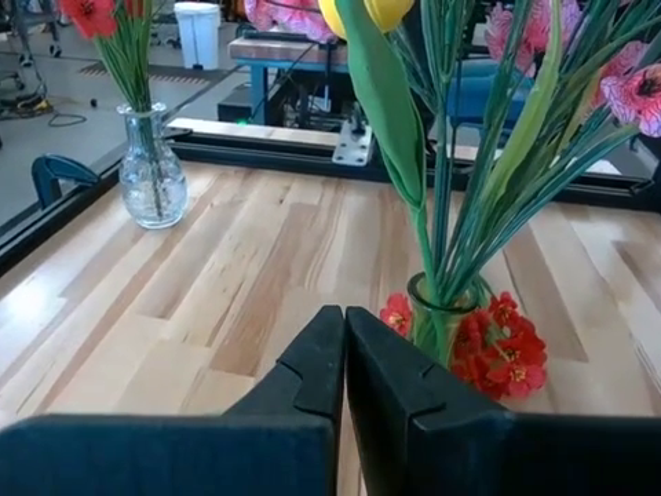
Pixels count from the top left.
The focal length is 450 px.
**Question:** Which one is farther, camera-wise: the surface at <75, 350> or the surface at <54, 59>?
**Answer:** the surface at <54, 59>

**Question:** does the camera sit more than 230 centimeters from the surface at <19, 36>
Yes or no?
**Answer:** yes

**Question:** For this image, determine the depth of the surface at <291, 394>.
**Answer:** 6.4 centimeters

**Question:** For this image, determine the depth of the surface at <636, 292>.
**Answer:** 46.3 centimeters

**Question:** I'm wondering how far the surface at <54, 59> is from the surface at <291, 394>.
**Answer:** 623.1 centimeters

